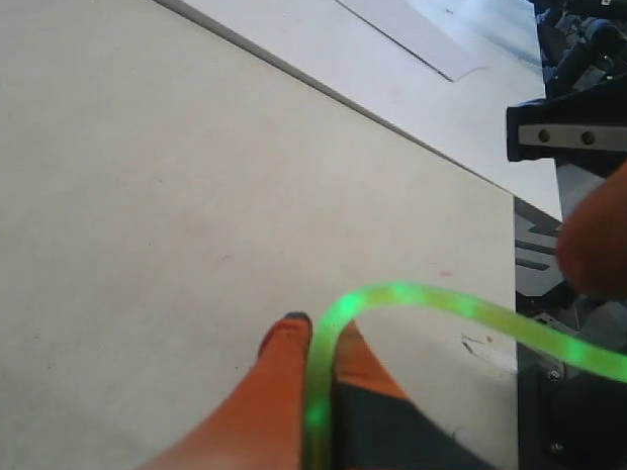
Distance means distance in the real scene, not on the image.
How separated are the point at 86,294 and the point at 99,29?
0.321 meters

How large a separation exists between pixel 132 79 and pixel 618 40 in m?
0.951

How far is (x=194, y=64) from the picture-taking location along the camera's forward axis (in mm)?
544

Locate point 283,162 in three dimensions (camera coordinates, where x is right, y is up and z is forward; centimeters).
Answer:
(-3.0, 7.4, 49.9)

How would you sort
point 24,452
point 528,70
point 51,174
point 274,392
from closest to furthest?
point 274,392 < point 24,452 < point 51,174 < point 528,70

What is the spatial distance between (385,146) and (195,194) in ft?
0.869

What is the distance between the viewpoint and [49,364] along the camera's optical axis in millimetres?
305

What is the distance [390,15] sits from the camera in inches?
31.82

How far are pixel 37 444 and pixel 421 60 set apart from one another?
684 mm

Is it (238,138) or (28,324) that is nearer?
(28,324)

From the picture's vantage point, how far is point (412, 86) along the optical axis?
2.241 feet

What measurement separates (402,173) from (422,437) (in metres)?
0.520

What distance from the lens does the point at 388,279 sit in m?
0.449

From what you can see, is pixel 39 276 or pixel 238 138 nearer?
pixel 39 276

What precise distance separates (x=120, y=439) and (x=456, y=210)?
1.342 ft

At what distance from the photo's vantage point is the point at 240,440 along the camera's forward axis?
0.068 metres

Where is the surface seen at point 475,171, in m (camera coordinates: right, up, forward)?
(0.204, 0.080, 0.624)

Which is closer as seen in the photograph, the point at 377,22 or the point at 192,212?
the point at 192,212

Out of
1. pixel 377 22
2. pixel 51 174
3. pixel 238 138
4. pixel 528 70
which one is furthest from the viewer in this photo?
pixel 528 70

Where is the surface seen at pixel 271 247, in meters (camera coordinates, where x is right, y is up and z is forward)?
(-0.036, -0.010, 0.422)

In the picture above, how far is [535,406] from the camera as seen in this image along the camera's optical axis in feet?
1.301

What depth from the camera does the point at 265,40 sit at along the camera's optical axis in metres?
0.593

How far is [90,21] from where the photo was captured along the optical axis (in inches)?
20.60
